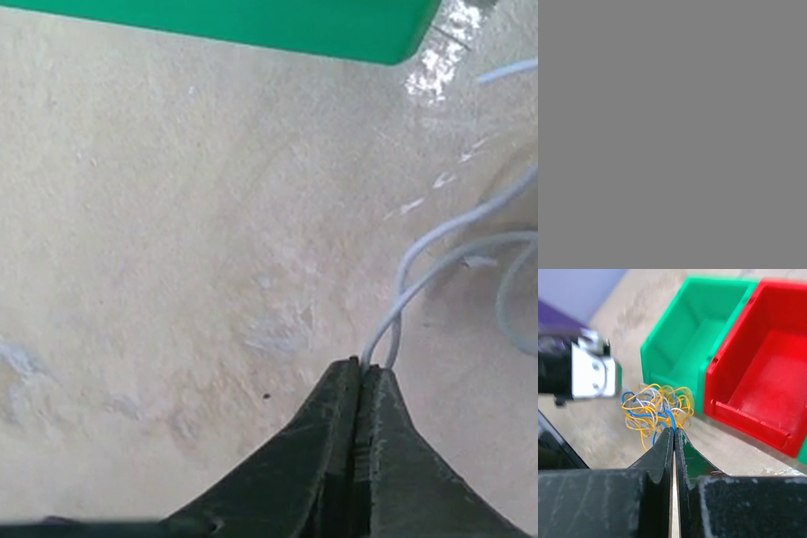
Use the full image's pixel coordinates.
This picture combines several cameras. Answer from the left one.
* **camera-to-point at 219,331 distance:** 207 millimetres
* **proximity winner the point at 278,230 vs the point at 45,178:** The point at 278,230
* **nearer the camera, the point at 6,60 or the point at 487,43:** The point at 487,43
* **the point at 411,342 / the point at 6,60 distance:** 127 millimetres
